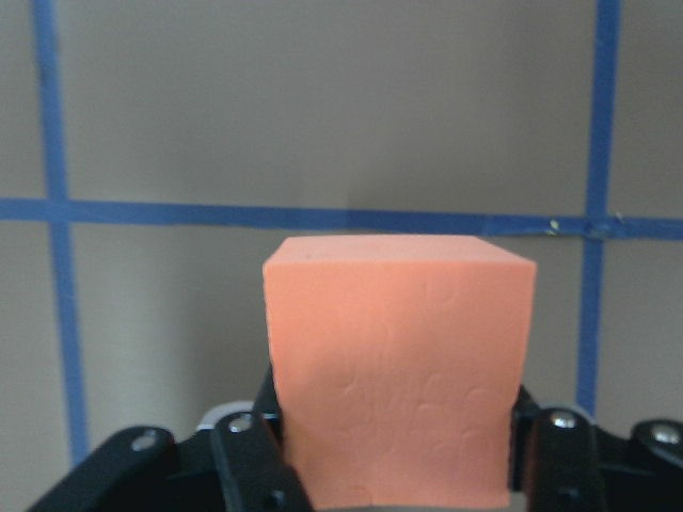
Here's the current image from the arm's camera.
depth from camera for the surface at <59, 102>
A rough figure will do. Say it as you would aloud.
Twenty centimetres

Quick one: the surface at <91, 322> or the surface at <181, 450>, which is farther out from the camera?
The surface at <91, 322>

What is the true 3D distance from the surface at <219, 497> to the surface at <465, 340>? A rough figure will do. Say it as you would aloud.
Six centimetres

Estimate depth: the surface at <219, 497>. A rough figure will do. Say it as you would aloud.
Ten centimetres

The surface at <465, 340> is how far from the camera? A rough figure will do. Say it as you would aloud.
Twelve centimetres

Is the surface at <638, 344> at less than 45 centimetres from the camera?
Yes

